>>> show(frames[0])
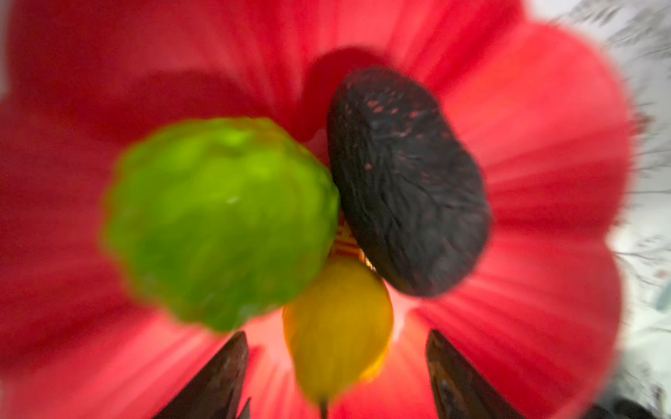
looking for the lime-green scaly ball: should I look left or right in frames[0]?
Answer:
Left.
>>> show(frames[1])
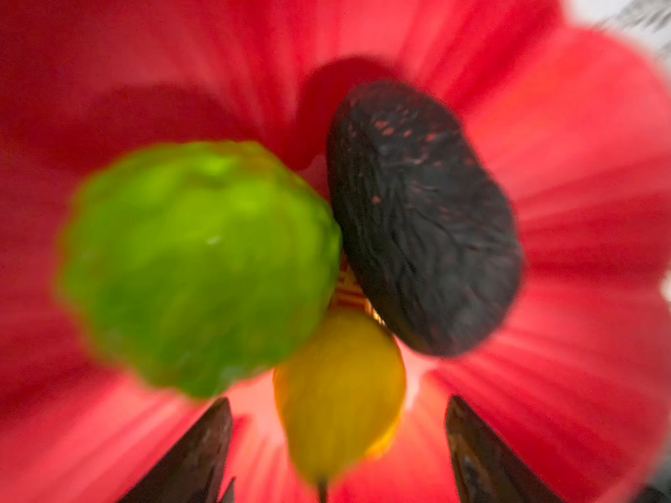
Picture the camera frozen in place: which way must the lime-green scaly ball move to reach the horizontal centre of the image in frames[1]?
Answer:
Right.
